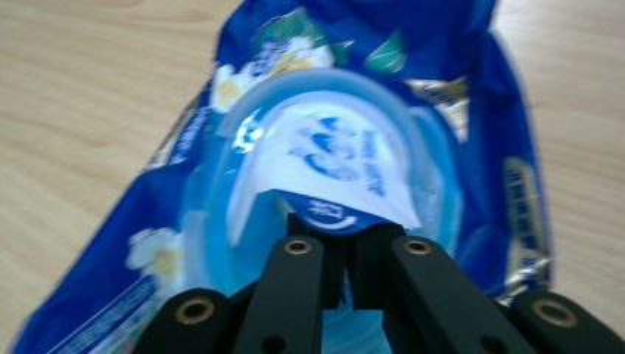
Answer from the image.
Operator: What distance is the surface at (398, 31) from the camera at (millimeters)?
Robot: 143 millimeters
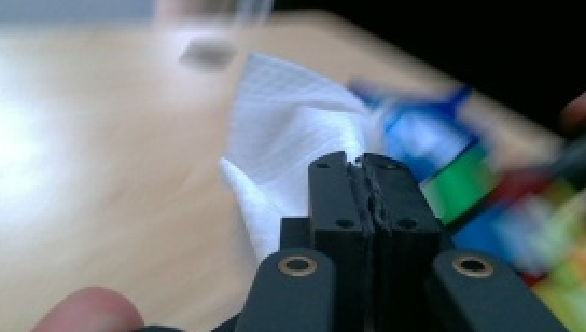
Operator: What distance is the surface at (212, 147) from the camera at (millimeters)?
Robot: 336 millimeters
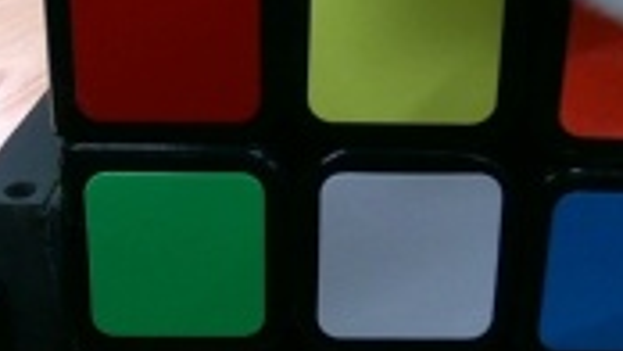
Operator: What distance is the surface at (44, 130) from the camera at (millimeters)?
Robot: 85 millimeters
